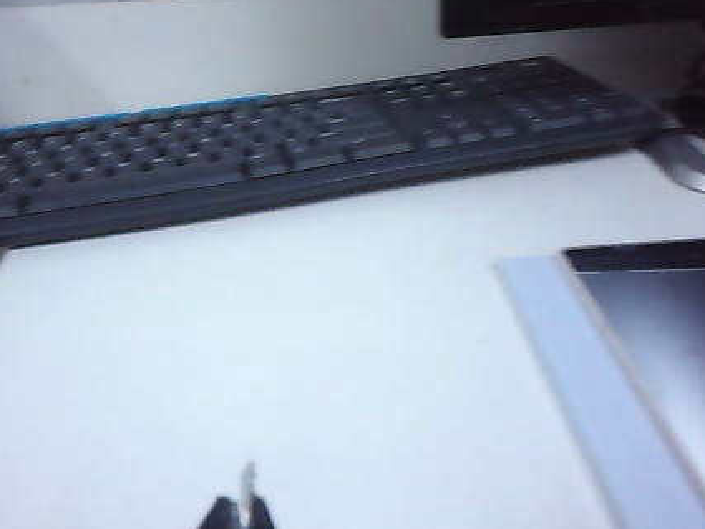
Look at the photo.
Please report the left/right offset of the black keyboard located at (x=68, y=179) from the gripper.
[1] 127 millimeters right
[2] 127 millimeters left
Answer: [2]
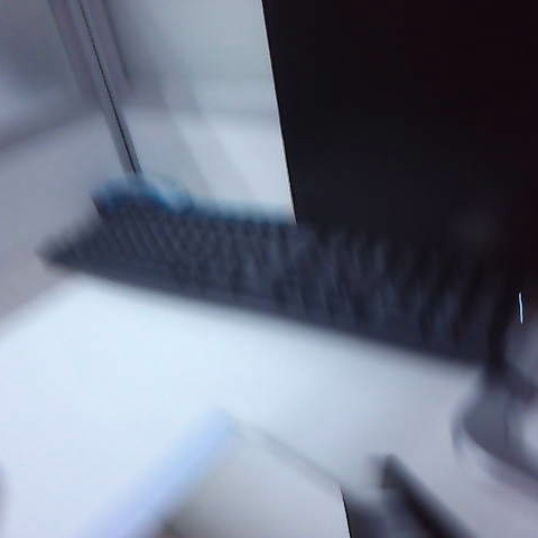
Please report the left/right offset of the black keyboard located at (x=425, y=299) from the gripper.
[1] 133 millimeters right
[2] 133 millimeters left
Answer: [1]
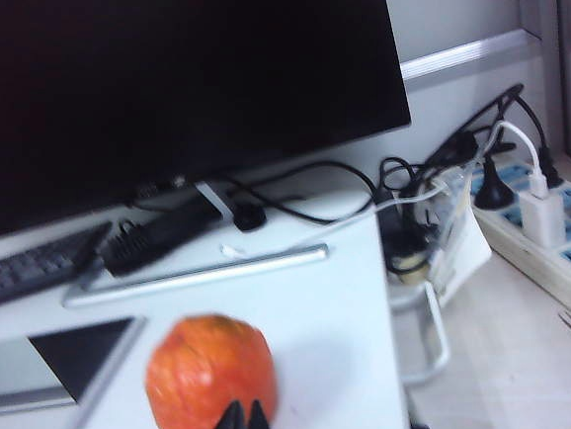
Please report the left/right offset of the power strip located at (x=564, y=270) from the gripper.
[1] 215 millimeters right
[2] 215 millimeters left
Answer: [1]
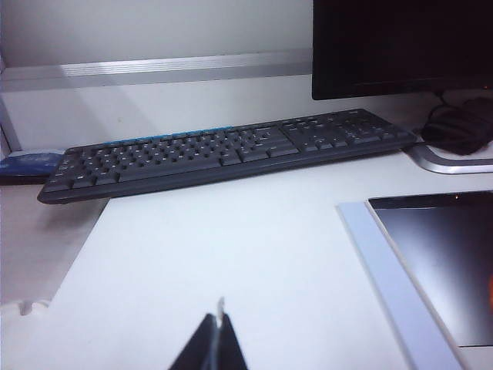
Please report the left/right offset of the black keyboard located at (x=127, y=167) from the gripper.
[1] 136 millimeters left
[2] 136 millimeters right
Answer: [1]
